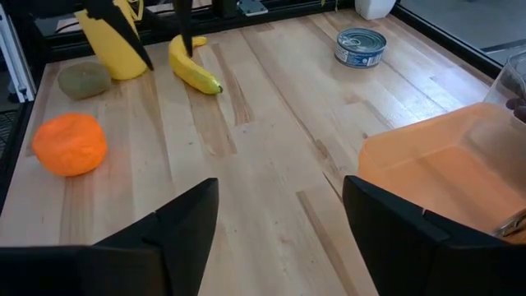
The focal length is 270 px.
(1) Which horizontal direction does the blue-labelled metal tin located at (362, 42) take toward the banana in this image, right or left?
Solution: left
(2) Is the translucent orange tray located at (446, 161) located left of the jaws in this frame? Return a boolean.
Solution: False
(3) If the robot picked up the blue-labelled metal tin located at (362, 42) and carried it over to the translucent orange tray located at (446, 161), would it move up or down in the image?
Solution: down
